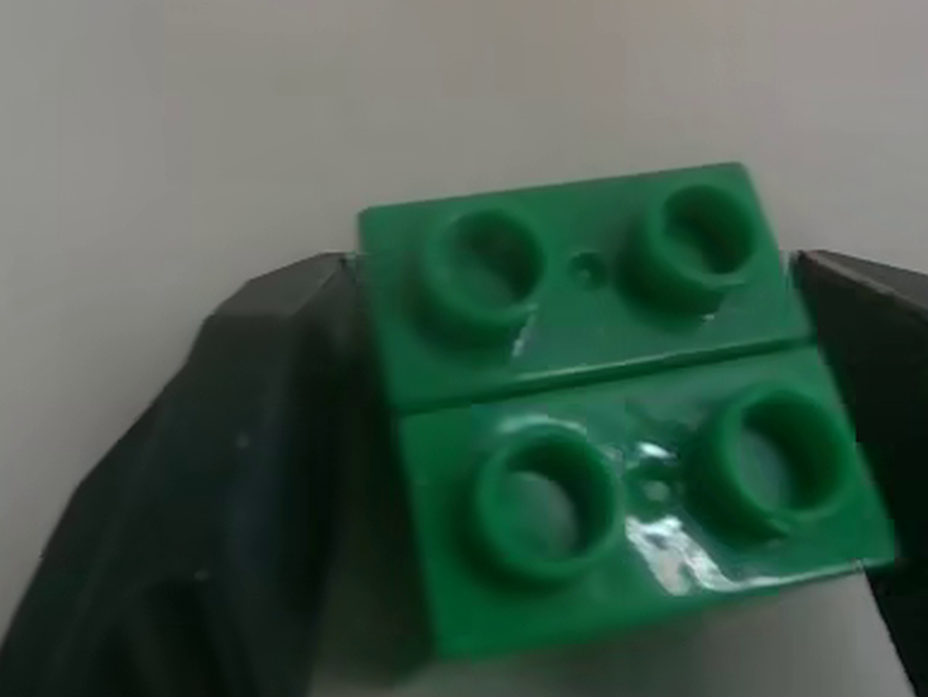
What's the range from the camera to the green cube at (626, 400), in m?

Close to 0.080 metres.

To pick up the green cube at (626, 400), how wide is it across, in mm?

Something like 19 millimetres.

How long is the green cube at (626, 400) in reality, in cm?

Around 3.5 centimetres, longest side.

